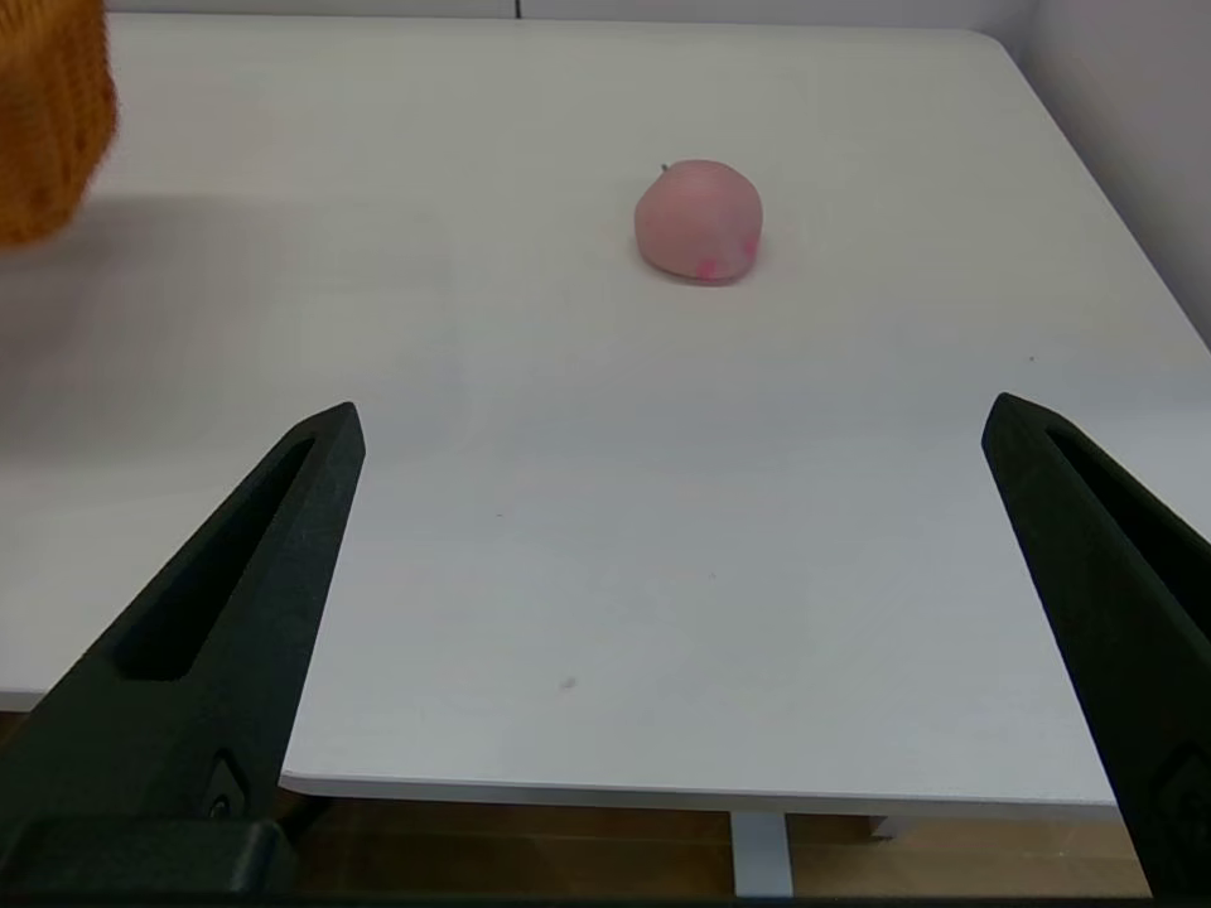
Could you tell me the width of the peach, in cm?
about 6.4cm
